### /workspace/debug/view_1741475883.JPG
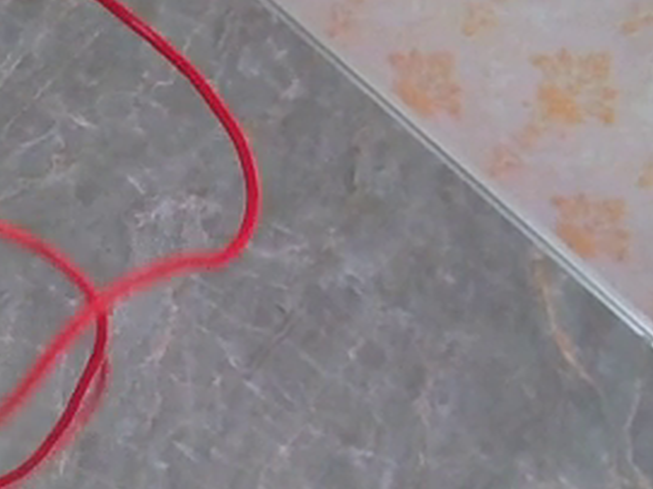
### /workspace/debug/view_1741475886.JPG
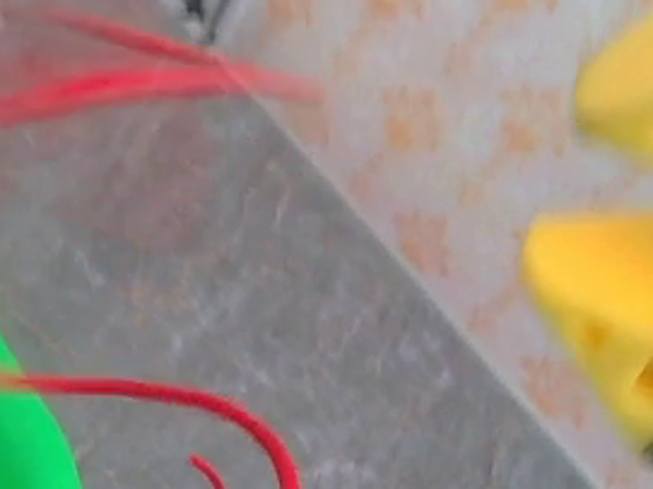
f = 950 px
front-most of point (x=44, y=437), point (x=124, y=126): point (x=44, y=437)
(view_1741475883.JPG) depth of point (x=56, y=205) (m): 0.414
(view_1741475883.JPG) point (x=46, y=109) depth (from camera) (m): 0.445
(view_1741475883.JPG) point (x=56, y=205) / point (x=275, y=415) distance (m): 0.134
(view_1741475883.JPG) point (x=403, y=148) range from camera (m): 0.556
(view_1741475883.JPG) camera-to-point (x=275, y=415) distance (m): 0.405
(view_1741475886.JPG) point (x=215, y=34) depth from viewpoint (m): 0.799
